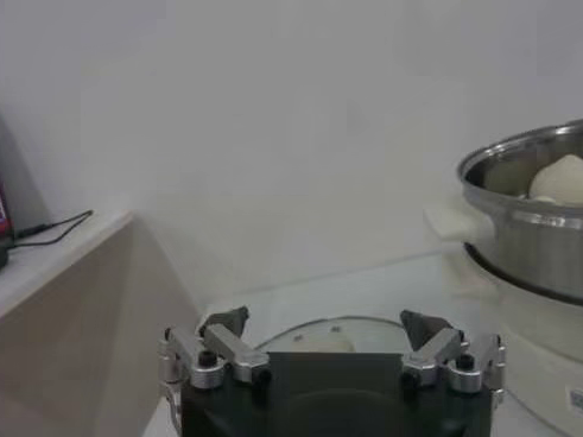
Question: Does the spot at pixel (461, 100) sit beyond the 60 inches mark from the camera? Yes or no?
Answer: no

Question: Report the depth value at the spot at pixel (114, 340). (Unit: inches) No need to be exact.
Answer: The spot at pixel (114, 340) sits about 31 inches away.

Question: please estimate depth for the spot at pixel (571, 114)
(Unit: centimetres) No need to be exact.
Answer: It's about 58 centimetres away.

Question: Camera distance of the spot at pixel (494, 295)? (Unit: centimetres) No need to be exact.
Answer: It's about 32 centimetres away.

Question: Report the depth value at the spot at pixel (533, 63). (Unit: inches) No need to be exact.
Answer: The camera is 22 inches from the spot at pixel (533, 63).

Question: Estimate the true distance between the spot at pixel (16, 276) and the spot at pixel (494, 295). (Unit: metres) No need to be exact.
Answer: About 0.54 metres.

